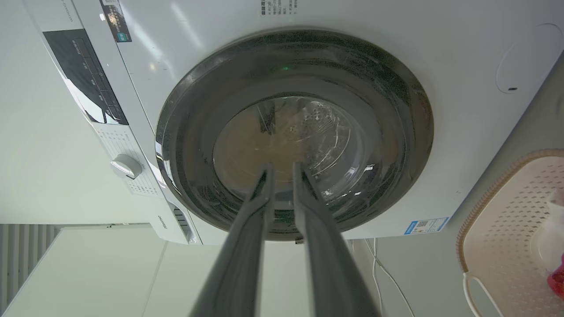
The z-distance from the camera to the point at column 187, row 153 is 38.5 centimetres.
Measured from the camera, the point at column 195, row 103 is 33.0 centimetres away.
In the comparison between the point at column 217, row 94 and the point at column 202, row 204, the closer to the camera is the point at column 217, row 94.
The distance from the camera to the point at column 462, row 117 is 40.6 centimetres.
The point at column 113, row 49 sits 33.1 centimetres from the camera.
